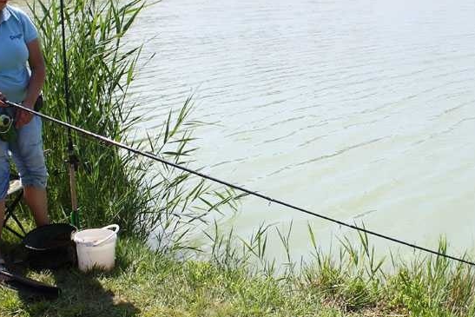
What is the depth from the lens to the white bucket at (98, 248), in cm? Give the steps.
Edge pixels: (108, 225), (108, 271)
True span across the view ≈ 25.8 cm
Apparent span = 271 - 225 = 46 px
Focal length ≈ 730 px
Distance = focal length * true span / apparent span = 730 * 25.8 / 46 = 409.4 cm
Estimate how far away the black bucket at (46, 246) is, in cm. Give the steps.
Edge pixels: (24, 246), (74, 246)
True span across the view ≈ 28.7 cm
Apparent span = 74 - 24 = 50 px
Distance = focal length * true span / apparent span = 730 * 28.7 / 50 = 419.0 cm
